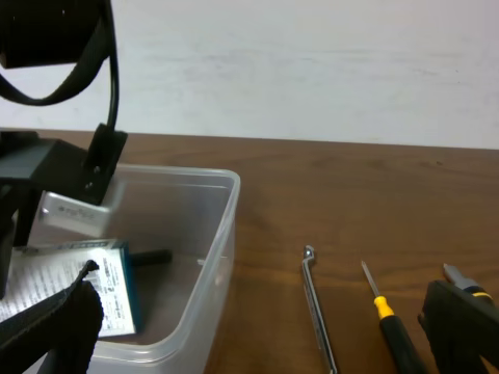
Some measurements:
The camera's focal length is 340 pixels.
<question>Which edge of the image, right or left, is the fat black-and-yellow screwdriver @ x=401, y=347 closer to than the gripper is?</question>
<answer>right</answer>
<question>Suppose the photo fades out column by column, beginning on the left. Is the fat black-and-yellow screwdriver @ x=401, y=347 gone before the middle of the picture?</question>
<answer>no</answer>
